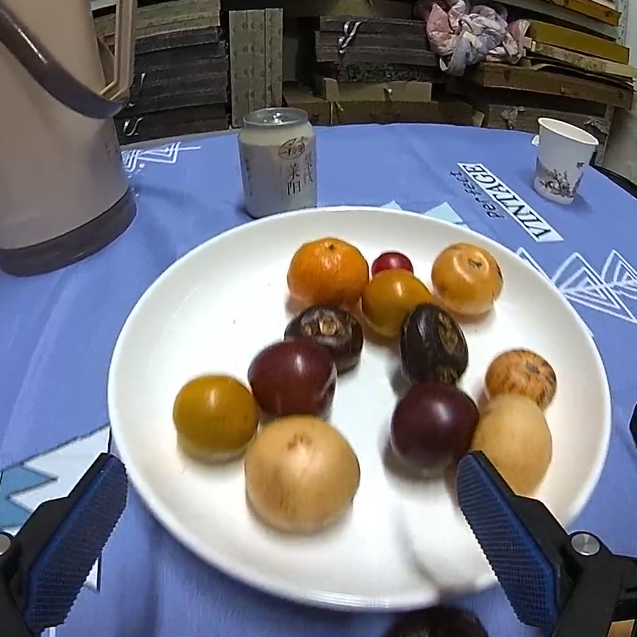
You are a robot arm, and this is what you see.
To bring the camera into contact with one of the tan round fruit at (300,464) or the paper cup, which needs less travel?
The tan round fruit

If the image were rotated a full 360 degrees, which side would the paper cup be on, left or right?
Right

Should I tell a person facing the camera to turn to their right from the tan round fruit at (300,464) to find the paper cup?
No

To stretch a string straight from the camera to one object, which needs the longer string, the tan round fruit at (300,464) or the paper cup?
The paper cup

